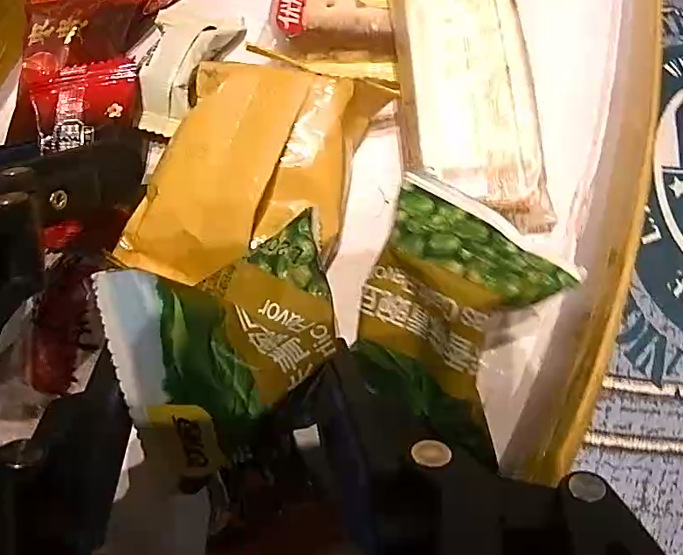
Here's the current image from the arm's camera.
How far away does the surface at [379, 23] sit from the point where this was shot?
0.151 metres
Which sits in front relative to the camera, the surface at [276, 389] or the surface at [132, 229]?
the surface at [276, 389]
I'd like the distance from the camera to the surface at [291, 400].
0.112 metres
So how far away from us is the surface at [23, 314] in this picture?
0.152 metres
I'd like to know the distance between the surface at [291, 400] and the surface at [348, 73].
0.098 metres
